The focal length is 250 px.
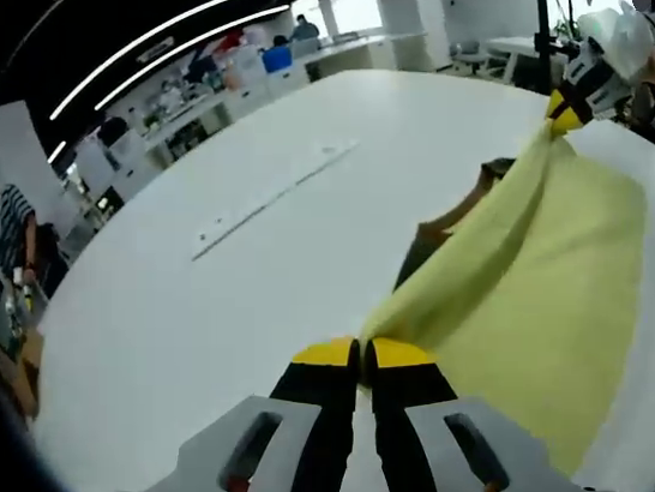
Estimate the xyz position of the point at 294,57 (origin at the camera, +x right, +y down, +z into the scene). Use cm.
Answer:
(-52.3, -244.4, 265.3)

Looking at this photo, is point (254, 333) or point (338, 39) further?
point (338, 39)

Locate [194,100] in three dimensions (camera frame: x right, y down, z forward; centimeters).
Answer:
(-274.0, -277.5, 394.0)

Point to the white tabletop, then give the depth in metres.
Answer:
(206, 297), 0.253 metres

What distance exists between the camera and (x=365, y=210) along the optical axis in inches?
10.32

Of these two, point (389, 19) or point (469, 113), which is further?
point (389, 19)

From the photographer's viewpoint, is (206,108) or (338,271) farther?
(206,108)

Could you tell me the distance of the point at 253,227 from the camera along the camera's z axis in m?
0.307

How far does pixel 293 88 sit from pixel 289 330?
2311 mm

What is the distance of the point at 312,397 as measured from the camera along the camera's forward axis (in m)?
0.071

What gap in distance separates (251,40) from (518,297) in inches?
257.94

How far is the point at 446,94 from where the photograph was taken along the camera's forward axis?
43.2cm

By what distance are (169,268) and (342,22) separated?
5810 mm

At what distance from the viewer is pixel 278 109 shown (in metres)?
0.682

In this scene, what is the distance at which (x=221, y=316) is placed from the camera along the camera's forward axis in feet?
0.752

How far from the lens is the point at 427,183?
0.854 ft

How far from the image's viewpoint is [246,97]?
1.803 metres

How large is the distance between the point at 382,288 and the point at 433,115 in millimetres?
342

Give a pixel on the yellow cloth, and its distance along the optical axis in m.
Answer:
(542, 273), 0.140 m
